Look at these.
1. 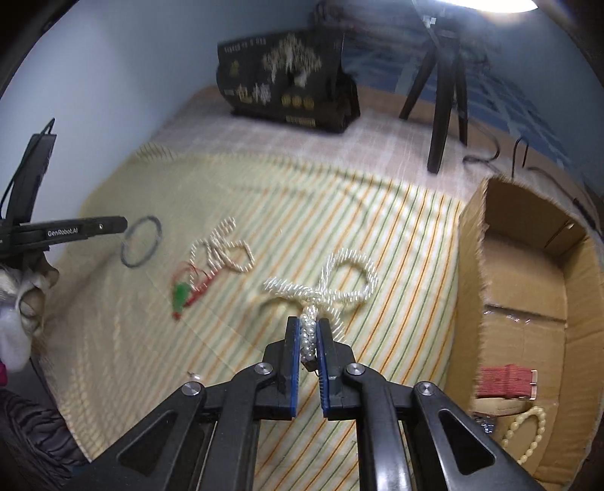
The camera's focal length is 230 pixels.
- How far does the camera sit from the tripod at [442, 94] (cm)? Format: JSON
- {"value_cm": 17.3}
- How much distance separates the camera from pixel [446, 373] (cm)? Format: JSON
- {"value_cm": 13.4}
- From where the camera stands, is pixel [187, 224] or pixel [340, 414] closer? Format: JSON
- {"value": "pixel [340, 414]"}
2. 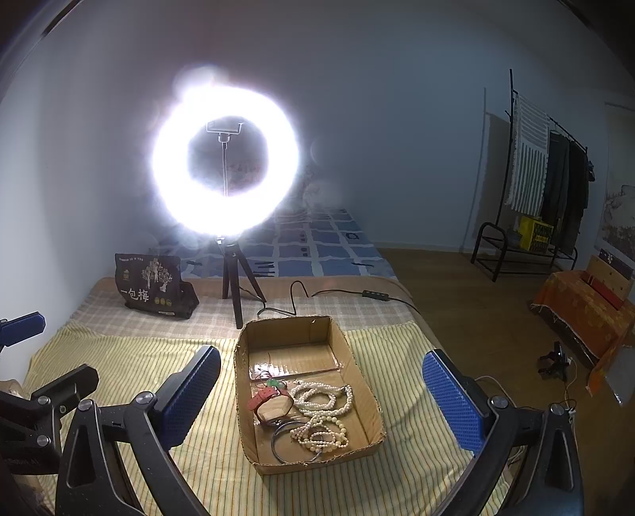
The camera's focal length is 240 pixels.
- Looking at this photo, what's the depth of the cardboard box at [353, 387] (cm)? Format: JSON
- {"value_cm": 35.4}
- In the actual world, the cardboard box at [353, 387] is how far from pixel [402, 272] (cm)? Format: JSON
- {"value_cm": 133.3}
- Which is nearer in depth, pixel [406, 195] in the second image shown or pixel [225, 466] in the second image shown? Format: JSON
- {"value": "pixel [225, 466] in the second image shown"}
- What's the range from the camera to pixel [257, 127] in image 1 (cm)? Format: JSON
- {"value_cm": 30.8}
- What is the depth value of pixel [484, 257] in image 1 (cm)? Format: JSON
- {"value_cm": 16.2}
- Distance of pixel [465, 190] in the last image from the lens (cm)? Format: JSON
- {"value_cm": 172.2}
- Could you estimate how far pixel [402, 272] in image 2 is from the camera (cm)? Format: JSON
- {"value_cm": 157.2}
